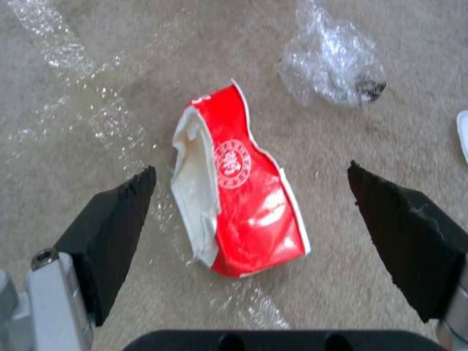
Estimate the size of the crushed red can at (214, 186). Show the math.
Physical size ≈ 10.3 cm
Edges: (176, 201), (277, 164)
Size in the image = √((277 - 176)² + (201 - 164)²) = 108 px
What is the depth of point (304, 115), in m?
0.30
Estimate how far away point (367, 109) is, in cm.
31.6
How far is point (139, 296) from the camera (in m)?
0.21
